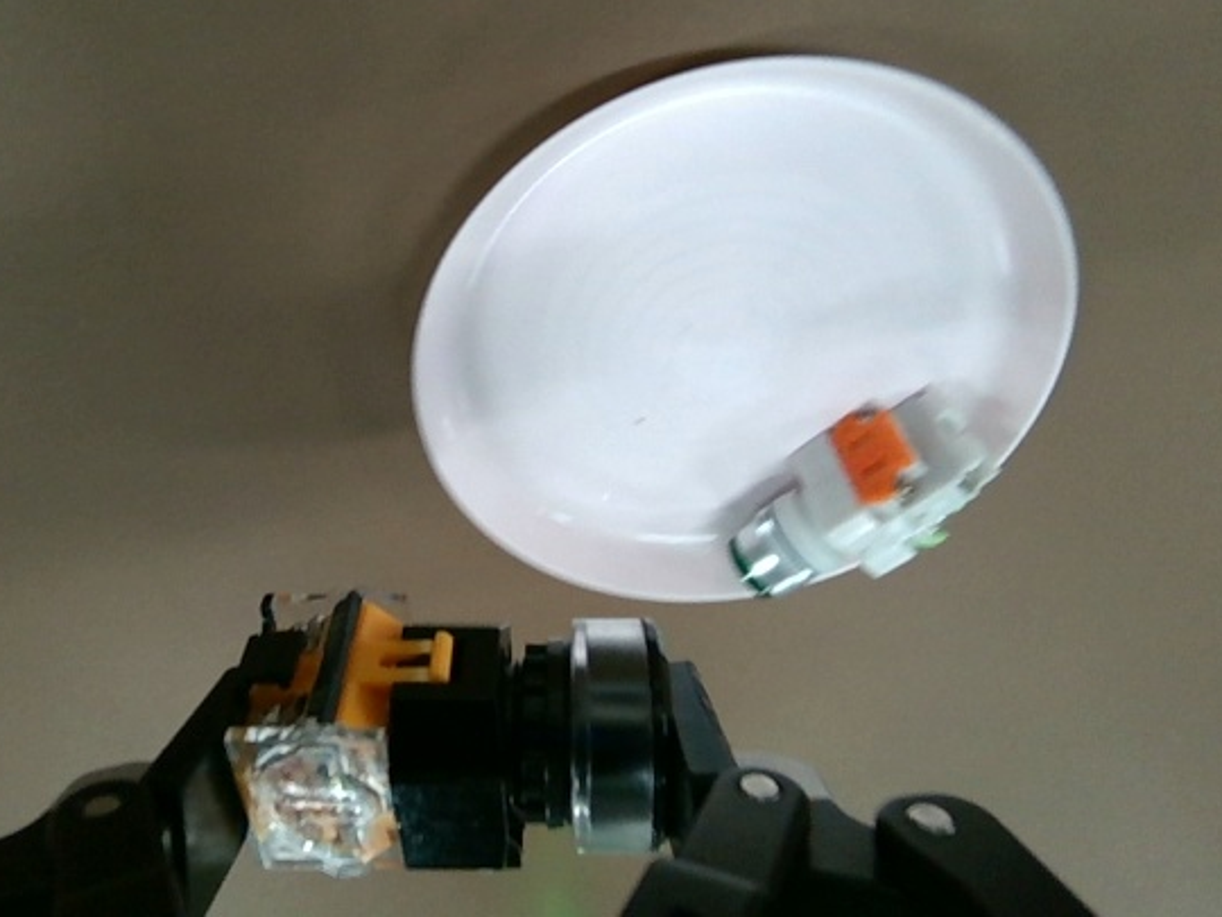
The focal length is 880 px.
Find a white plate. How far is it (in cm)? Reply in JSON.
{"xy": [761, 247], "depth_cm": 24.3}
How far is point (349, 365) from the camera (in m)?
0.267
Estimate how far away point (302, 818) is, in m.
0.130
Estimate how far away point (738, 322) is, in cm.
25.8
